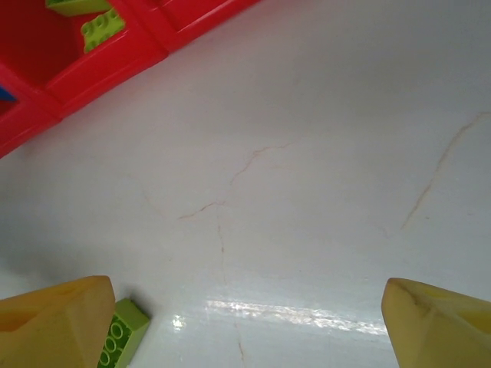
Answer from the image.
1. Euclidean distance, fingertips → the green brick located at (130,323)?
195 millimetres
